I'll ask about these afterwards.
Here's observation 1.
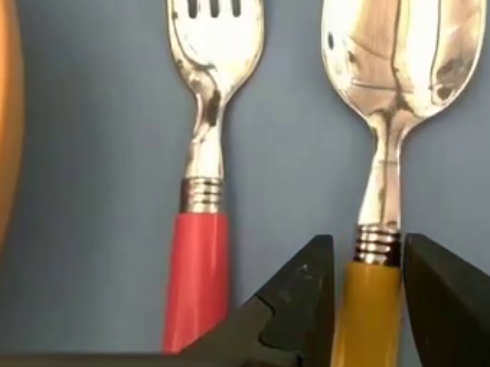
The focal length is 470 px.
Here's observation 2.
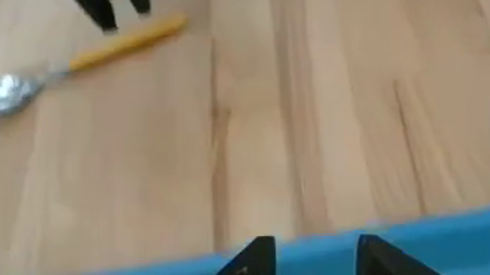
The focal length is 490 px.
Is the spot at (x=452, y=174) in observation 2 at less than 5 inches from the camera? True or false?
false
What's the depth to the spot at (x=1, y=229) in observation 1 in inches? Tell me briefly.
Maybe 4.4 inches.
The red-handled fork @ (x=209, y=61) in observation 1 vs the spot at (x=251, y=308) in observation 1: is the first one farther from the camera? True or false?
true
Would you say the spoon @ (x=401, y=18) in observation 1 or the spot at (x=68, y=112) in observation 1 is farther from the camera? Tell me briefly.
The spot at (x=68, y=112) in observation 1.
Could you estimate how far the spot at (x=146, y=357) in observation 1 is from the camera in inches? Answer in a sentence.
It's 1.5 inches away.
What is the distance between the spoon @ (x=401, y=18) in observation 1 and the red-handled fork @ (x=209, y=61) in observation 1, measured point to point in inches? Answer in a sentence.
It's about 2.1 inches.
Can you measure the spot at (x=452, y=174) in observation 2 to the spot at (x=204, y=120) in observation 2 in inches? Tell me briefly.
Around 6.4 inches.
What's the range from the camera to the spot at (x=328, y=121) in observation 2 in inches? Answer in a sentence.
It's roughly 12.0 inches from the lens.
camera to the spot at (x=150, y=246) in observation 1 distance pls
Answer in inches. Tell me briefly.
About 5.1 inches from the camera.
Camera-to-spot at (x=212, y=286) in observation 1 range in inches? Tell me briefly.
Roughly 4.6 inches.
